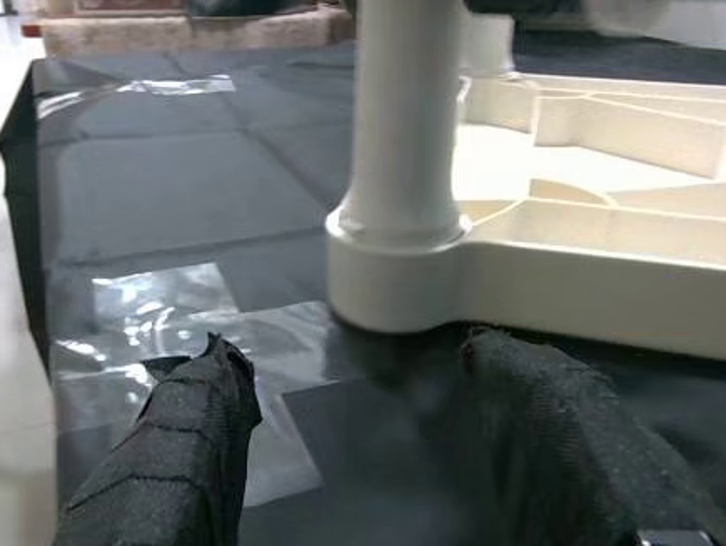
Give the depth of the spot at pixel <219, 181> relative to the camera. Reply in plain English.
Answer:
The camera sees the spot at pixel <219, 181> at a depth of 403 mm.
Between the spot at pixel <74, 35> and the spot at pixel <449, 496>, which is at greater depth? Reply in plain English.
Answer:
Of the spot at pixel <74, 35> and the spot at pixel <449, 496>, the one farther from the camera is the spot at pixel <74, 35>.
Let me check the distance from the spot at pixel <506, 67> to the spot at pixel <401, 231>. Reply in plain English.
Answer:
distance from the spot at pixel <506, 67> to the spot at pixel <401, 231> is roughly 319 mm
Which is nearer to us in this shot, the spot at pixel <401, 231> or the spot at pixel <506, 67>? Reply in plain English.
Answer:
Out of the spot at pixel <401, 231> and the spot at pixel <506, 67>, closest to the camera is the spot at pixel <401, 231>.
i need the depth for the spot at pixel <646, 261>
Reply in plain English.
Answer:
The scene depth at the spot at pixel <646, 261> is 229 mm.
